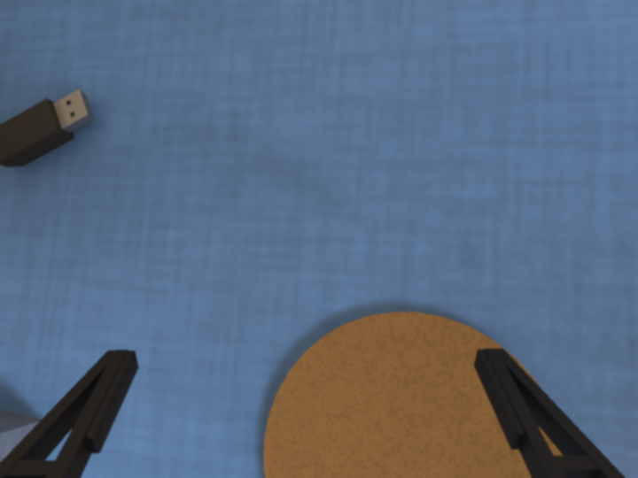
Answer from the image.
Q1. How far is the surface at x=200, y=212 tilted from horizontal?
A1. About 0 deg

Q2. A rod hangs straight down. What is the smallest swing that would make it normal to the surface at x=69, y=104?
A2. About 0 deg

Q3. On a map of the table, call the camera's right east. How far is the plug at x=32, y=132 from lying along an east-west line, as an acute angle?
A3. About 24 deg

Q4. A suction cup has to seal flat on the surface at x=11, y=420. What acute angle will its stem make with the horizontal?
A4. About 0 deg

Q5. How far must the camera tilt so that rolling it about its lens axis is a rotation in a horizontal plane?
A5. About 14 deg

